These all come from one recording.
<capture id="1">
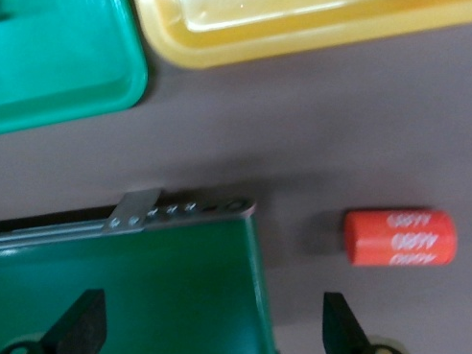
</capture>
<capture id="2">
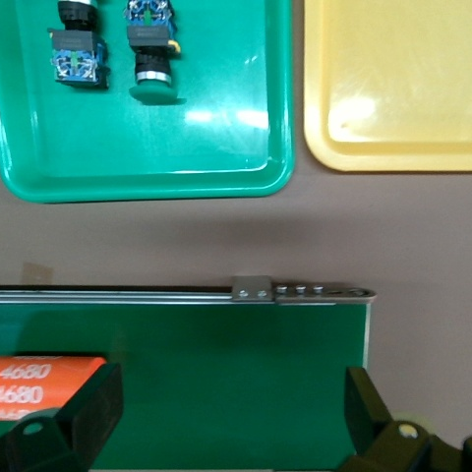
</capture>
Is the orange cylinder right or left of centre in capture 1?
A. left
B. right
B
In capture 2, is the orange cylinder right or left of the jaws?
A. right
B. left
B
